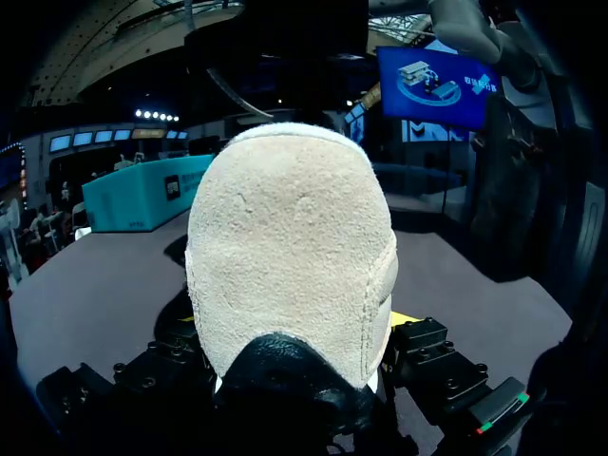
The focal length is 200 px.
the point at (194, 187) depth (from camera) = 49.2 centimetres
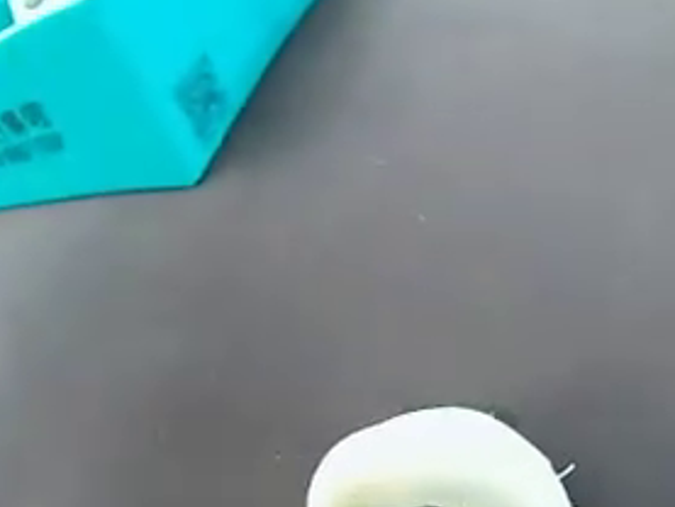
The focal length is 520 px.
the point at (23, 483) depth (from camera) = 22.0 centimetres
